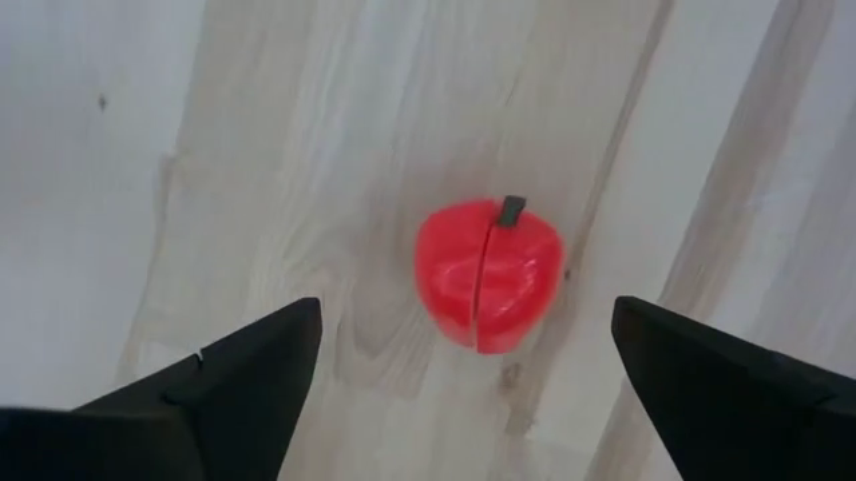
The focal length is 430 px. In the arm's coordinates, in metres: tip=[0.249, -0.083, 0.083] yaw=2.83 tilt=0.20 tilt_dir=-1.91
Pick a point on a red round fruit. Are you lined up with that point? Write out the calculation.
Red round fruit: pixel (484, 273)
Where the gripper would land: (460, 282)
Error right in the picture ≈ 0.009 m
Error up in the picture ≈ 0.003 m
Picture right, in the arm's axes = (cos(yaw), sin(yaw)) = (cos(2.83), sin(2.83)) = (-0.952, 0.307)
Picture up, in the arm's axes = (-sin(yaw), cos(yaw)) = (-0.307, -0.952)
Move = error right · picture right + error up · picture up = 0.009 · (-0.952, 0.307) + 0.003 · (-0.307, -0.952) = (-0.009, 0.000) m
New position = tip + move = (0.249, -0.083) + (-0.009, 0.000) = (0.240, -0.083) m
Length of the move = √((-0.009)² + 0.000²) = 0.009 m
Lined up (within 0.02 m)? 0.009 < 0.02, so yes
